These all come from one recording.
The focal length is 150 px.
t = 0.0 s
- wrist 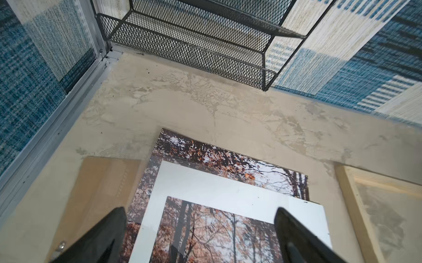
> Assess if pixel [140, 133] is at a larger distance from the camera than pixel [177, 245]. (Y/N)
Y
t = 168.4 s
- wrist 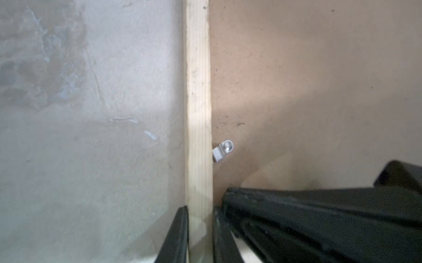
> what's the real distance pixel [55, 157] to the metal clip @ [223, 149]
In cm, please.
Approximately 9.3cm.
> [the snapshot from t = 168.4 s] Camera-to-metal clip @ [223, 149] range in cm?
Estimated at 9.7cm.
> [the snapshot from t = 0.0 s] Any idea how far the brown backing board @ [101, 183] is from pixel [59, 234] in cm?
It's about 6.7cm.
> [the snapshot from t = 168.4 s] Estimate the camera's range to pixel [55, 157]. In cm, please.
Approximately 7.8cm.
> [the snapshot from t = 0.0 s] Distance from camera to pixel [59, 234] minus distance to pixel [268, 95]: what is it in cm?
Depth difference is -24.3cm.
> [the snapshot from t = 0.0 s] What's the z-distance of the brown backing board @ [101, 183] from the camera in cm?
Approximately 22.4cm.
